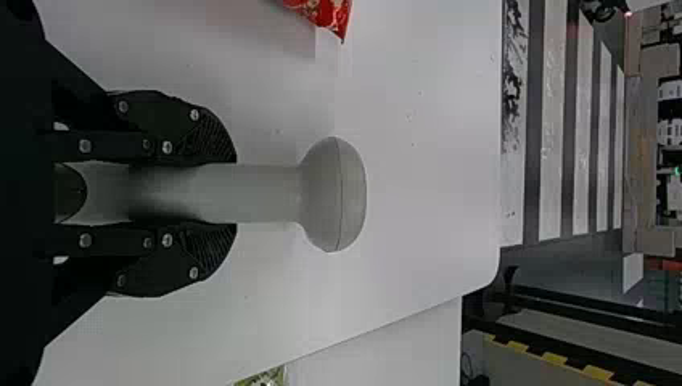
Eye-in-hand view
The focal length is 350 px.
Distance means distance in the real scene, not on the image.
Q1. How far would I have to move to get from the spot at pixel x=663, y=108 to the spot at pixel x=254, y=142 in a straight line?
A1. 9.198 meters

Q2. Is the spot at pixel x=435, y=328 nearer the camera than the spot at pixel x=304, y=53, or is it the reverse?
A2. The spot at pixel x=304, y=53

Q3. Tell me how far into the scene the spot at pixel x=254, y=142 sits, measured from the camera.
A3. 0.244 meters

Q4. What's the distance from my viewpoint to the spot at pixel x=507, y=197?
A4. 2.331 meters

